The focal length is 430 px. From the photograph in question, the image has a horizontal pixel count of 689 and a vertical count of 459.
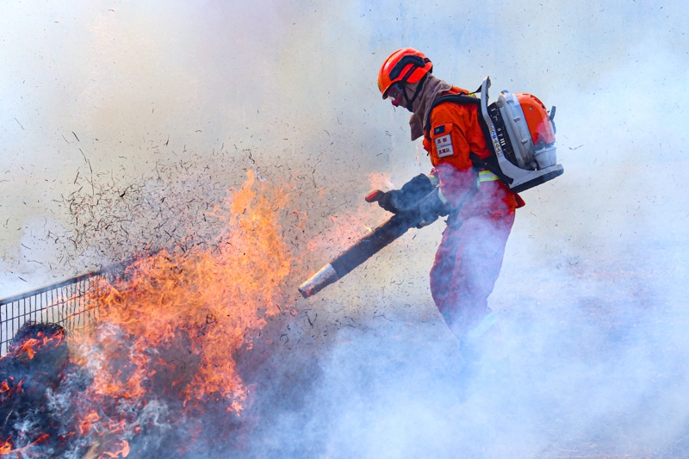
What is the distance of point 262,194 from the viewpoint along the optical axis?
512 centimetres

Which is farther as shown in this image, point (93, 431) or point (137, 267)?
point (137, 267)

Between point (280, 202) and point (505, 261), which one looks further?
point (505, 261)

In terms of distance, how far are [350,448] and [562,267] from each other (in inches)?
156

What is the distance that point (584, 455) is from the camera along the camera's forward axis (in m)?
2.74

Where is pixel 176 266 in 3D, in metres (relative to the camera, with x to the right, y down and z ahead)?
(-1.72, 0.38, 4.41)

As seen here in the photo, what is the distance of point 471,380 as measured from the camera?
137 inches

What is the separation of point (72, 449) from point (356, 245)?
2575mm

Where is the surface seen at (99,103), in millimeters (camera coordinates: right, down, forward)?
(-3809, -1955, 6727)

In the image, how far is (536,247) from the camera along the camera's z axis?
6.30 meters

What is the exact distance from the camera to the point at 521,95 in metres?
3.31

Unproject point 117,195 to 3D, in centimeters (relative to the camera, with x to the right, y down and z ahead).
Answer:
(-352, -52, 671)

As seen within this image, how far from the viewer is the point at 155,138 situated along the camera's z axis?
6.77m

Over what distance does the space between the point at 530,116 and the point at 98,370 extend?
4024 mm

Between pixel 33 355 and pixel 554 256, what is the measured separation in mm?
5989

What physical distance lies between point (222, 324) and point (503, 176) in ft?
9.39

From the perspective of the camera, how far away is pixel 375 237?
366 cm

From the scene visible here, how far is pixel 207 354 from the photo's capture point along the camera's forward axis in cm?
400

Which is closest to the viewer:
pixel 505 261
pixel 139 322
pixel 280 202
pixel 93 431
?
pixel 93 431

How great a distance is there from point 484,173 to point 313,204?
322 cm

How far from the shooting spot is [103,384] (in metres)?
3.56

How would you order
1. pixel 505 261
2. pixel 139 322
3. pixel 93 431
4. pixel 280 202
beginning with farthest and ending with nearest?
pixel 505 261
pixel 280 202
pixel 139 322
pixel 93 431

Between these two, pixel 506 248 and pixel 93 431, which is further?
pixel 506 248
